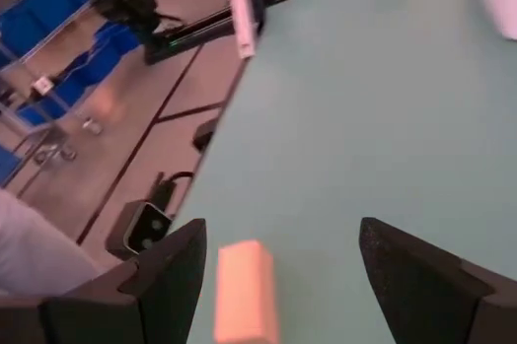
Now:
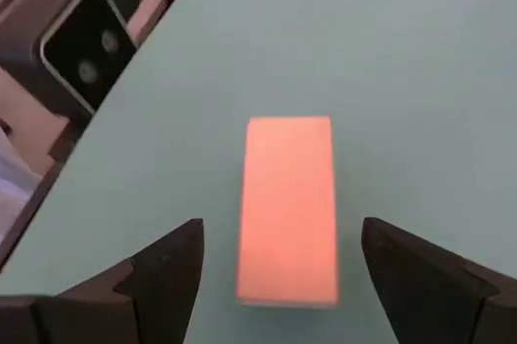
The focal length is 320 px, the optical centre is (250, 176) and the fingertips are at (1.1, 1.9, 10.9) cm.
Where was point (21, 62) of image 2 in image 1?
[119, 250]
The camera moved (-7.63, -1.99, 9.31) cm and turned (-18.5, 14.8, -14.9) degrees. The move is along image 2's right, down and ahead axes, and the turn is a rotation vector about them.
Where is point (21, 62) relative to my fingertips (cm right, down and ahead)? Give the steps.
Same point in image 1: (119, 250)
Lens distortion: too large to triangulate
Estimated depth ≈ 13.4 cm
Right of the camera = (x - centre x) × depth / focal length = (21 - 250) × 13.4 / 320 = -9.6 cm
Down from the camera = (y - centre y) × depth / focal length = (62 - 176) × 13.4 / 320 = -4.8 cm
From the fingertips = (right, down, depth) - fingertips = (-9.6, -4.8, 13.4) - (1.1, 1.9, 10.9) = (-10.7, -6.7, 2.5) cm
Is that point where the fingertips would close? no
